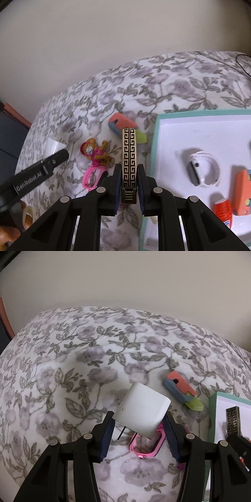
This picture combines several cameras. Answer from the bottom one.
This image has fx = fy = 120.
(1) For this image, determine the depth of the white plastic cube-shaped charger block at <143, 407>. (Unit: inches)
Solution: 4.1
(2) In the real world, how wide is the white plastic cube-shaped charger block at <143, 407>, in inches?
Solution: 1.6
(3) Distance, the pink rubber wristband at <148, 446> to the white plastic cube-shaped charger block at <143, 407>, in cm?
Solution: 12.1
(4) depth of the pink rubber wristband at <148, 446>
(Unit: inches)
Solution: 7.4
